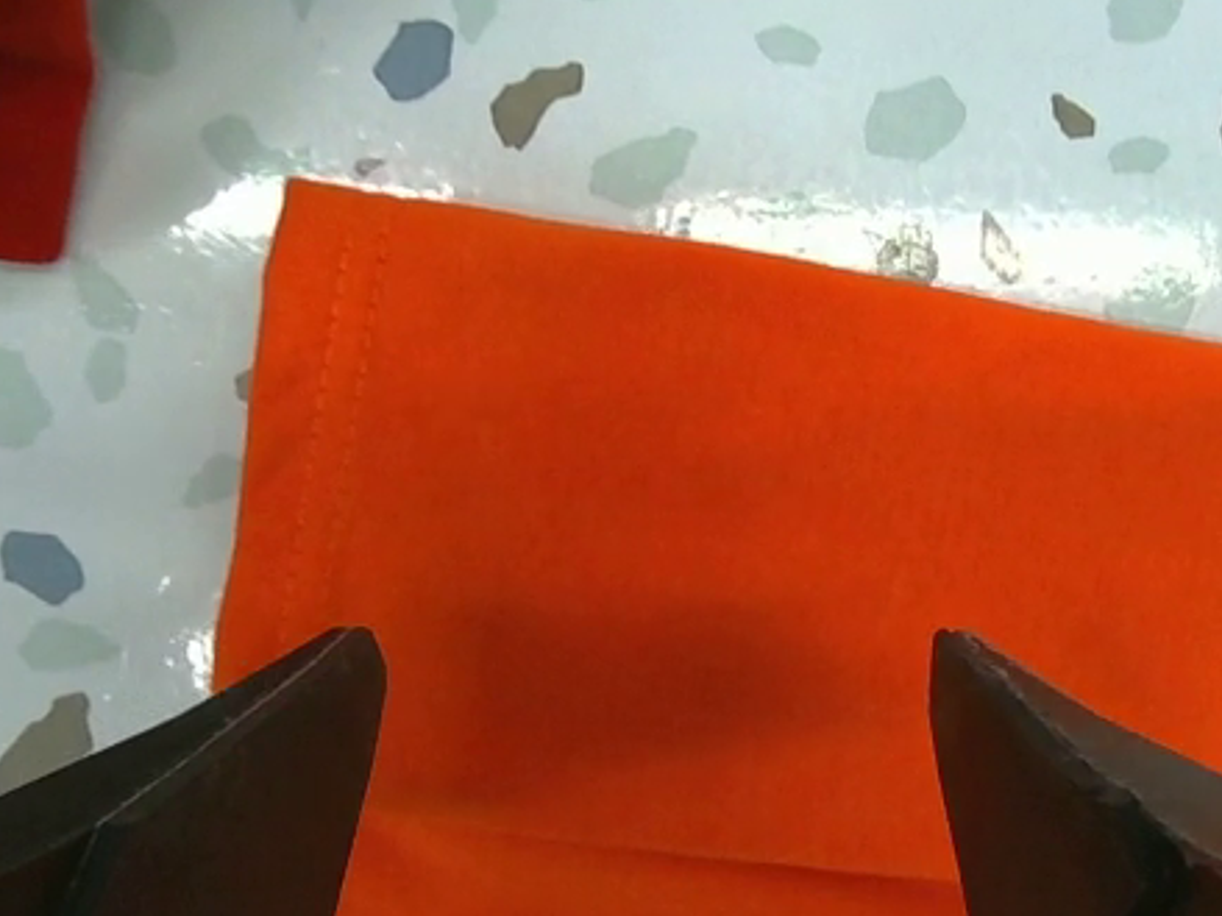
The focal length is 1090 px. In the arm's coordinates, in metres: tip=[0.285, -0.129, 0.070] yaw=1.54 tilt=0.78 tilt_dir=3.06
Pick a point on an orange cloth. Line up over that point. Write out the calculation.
Orange cloth: at (652, 499)
Going straight down, the gripper lands at: (647, 594)
Gap right in the picture ≈ 0.001 m
Gap up in the picture ≈ 0.017 m
Picture right, in the arm's axes = (cos(yaw), sin(yaw)) = (cos(1.54), sin(1.54)) = (0.031, 1.000)
Picture up, in the arm's axes = (-sin(yaw), cos(yaw)) = (-1.000, 0.031)
Move = gap right × picture right + gap up × picture up = 0.001 × (0.031, 1.000) + 0.017 × (-1.000, 0.031) = (-0.017, 0.002) m
Target = tip + move = (0.285, -0.129) + (-0.017, 0.002) = (0.268, -0.127) m
Length of the move = √((-0.017)² + 0.002²) = 0.017 m
Lined up before moving (within 0.02 m)? 0.017 < 0.02, so yes
